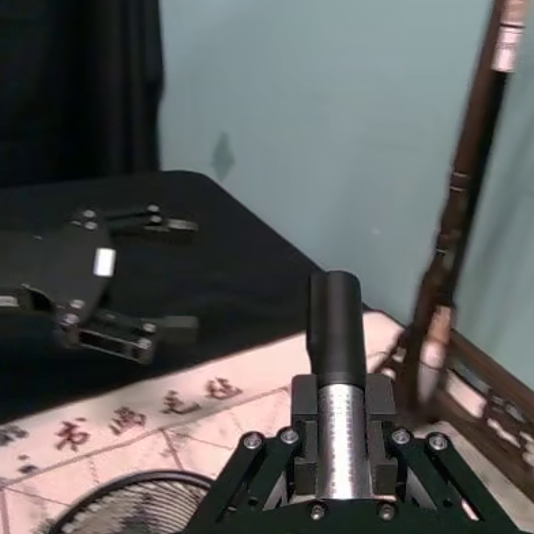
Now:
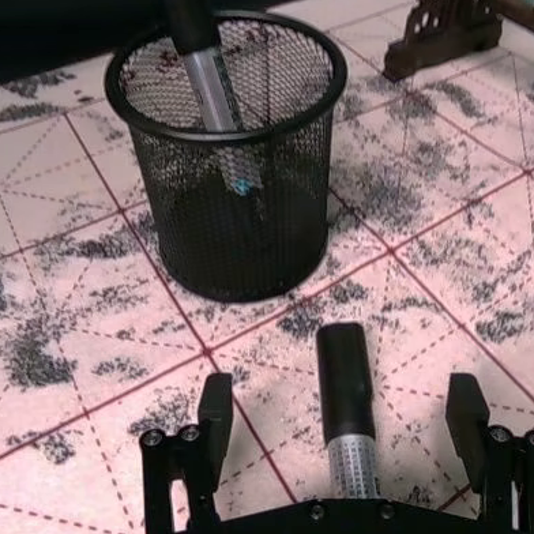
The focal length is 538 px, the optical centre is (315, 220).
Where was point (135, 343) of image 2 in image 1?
out of view
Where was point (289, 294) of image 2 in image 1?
out of view
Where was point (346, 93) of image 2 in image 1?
hidden
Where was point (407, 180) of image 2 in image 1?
out of view
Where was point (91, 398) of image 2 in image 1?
out of view
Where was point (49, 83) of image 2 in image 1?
out of view
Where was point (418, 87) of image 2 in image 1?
hidden
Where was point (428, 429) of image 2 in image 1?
out of view
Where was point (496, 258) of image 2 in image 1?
out of view
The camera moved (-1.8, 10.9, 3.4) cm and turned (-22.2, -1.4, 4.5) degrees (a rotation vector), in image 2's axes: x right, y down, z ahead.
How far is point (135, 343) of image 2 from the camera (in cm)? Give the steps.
Match in image 1: out of view, so can't triangulate
Depth: about 22.7 cm
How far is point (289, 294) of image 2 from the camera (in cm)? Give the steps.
Match in image 1: out of view, so can't triangulate
Depth: about 24.8 cm
